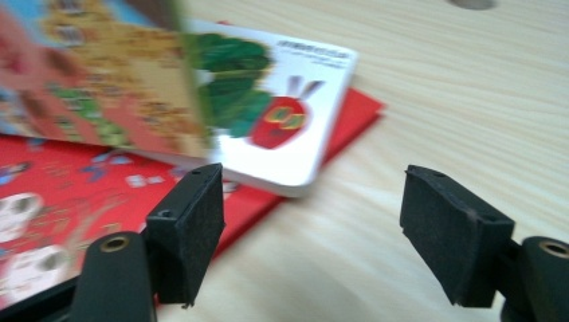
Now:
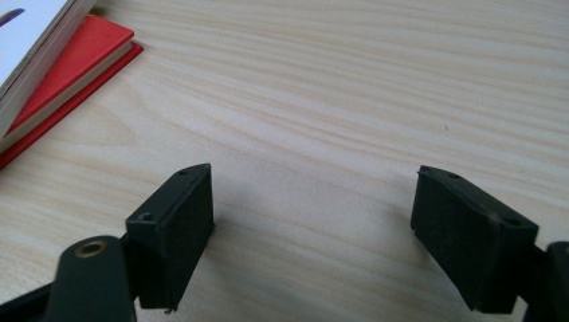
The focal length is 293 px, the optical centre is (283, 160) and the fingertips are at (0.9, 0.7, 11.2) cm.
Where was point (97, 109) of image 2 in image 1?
[357, 157]
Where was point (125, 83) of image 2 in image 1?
[374, 140]
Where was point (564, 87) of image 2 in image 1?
out of view
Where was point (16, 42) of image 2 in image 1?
[324, 106]
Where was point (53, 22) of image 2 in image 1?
[337, 94]
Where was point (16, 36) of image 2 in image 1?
[322, 101]
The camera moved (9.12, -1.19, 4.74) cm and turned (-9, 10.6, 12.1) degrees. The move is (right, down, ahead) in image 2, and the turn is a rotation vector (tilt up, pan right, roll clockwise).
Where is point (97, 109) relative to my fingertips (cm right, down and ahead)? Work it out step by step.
Same point in image 1: (357, 157)
Lens distortion: small
Corrected for the turn = (357, 157) rotated by (9, -10.6, -12.1) degrees = (295, 102)
Disparity in x = 295 - 97 = 198 px
Pixels from centre = 295 - 283 = 12 px
Depth = (focal length * move right - pixels from centre * move ahead) / disparity = (293 * 9.12 - 12 * 4.74) / 198 = (2672.16 - 56.88) / 198 = 2615.28 / 198 = 13.2 cm
Right of the camera = (x - centre x) * depth / focal length = (97 - 283) * 13.2 / 293 = -8.4 cm
Down from the camera = (y - centre y) * depth / focal length = (109 - 160) * 13.2 / 293 = -2.3 cm
From the fingertips = (right, down, depth) - fingertips = (-8.4, -2.3, 13.2) - (0.9, 0.7, 11.2) = (-9.3, -3.0, 2.0) cm
If I closed now, would that point be between the fingertips? no
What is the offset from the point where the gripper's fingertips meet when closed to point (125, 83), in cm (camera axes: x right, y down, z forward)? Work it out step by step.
Same point in image 1: (374, 140)
Lens distortion: small
Corrected for the turn = (374, 140) rotated by (9, -10.6, -12.1) degrees = (308, 82)
Disparity in x = 308 - 125 = 183 px
Pixels from centre = 308 - 283 = 25 px
Depth = (focal length * move right - pixels from centre * move ahead) / disparity = (293 * 9.12 - 25 * 4.74) / 183 = (2672.16 - 118.5) / 183 = 2553.66 / 183 = 14.0 cm
Right of the camera = (x - centre x) * depth / focal length = (125 - 283) * 14.0 / 293 = -7.5 cm
Down from the camera = (y - centre y) * depth / focal length = (83 - 160) * 14.0 / 293 = -3.7 cm
From the fingertips = (right, down, depth) - fingertips = (-7.5, -3.7, 14.0) - (0.9, 0.7, 11.2) = (-8.4, -4.4, 2.8) cm
If I closed now, would that point be between the fingertips? no
